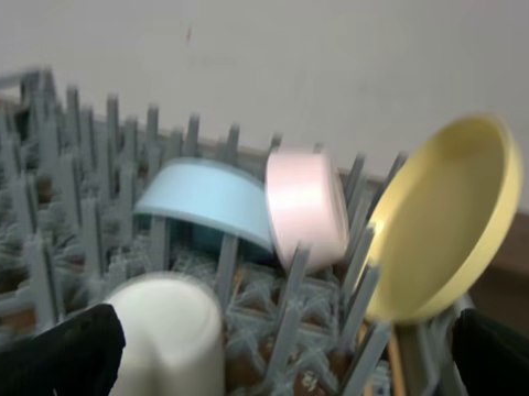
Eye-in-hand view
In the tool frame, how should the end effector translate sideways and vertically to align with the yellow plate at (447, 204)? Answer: right: 136 mm; down: 65 mm
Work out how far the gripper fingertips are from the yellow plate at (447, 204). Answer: 250 mm
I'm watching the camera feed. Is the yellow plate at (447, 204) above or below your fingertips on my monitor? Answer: above
